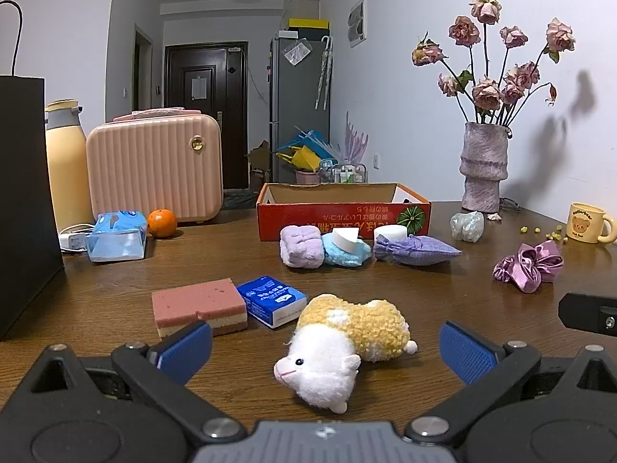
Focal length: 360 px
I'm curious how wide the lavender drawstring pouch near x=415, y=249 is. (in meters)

0.046m

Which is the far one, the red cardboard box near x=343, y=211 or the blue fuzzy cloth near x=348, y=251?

the red cardboard box

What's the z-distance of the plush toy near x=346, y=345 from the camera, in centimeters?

27.9cm

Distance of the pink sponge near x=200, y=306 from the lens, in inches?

13.9in

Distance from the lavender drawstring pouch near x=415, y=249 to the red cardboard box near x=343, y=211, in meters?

0.173m

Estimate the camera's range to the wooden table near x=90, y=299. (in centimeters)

40.8cm

